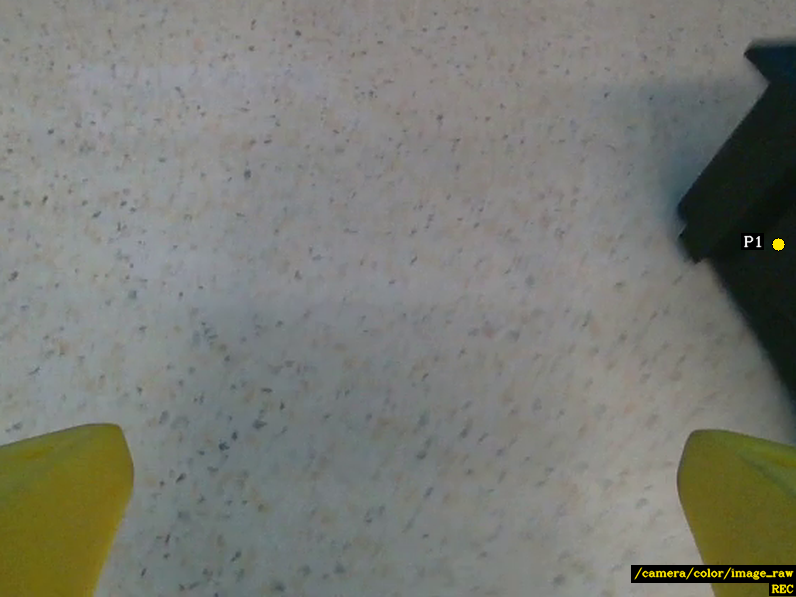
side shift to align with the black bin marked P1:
Right by 0.130 m
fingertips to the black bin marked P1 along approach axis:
0.106 m
